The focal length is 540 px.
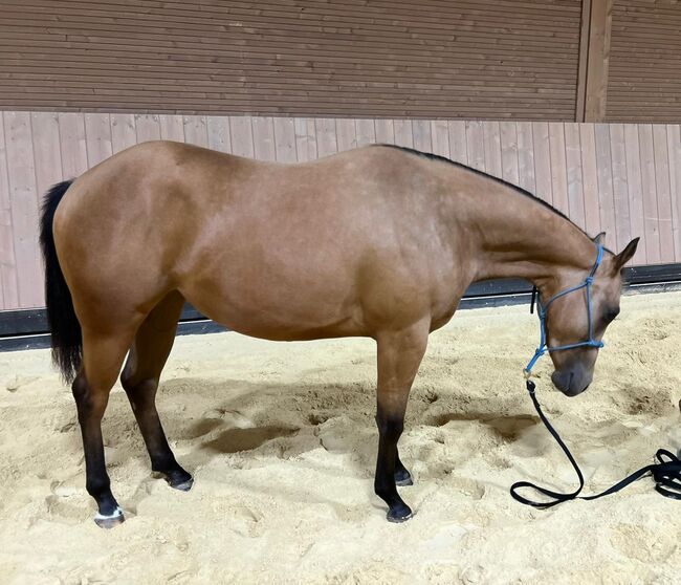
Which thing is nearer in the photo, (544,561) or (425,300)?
(544,561)

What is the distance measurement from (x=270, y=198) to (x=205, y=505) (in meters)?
1.17

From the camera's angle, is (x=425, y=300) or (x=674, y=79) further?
(x=674, y=79)

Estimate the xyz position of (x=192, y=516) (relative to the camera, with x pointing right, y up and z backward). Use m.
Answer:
(-0.54, -0.81, -1.94)

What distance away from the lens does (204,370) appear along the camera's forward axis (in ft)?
11.3

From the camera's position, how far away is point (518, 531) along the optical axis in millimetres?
1717

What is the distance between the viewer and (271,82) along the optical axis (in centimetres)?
572

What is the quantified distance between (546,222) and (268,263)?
1.05m

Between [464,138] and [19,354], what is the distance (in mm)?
4181

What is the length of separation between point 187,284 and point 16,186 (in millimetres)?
2952

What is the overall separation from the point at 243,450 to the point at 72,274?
1.11 metres

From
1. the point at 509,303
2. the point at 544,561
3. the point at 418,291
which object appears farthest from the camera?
the point at 509,303

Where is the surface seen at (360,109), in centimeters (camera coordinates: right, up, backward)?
(23, 206, -606)

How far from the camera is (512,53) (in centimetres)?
658

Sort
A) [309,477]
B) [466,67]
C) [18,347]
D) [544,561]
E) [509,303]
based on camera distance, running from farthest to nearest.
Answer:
[466,67] → [509,303] → [18,347] → [309,477] → [544,561]

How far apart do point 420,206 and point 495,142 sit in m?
3.70

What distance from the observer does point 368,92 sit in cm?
607

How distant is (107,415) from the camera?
9.03ft

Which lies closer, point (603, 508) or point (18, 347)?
point (603, 508)

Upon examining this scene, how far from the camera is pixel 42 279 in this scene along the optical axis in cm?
413

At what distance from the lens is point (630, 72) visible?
278 inches

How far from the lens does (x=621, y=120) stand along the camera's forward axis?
716 centimetres

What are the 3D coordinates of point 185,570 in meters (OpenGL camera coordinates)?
(-0.46, -0.83, -1.60)
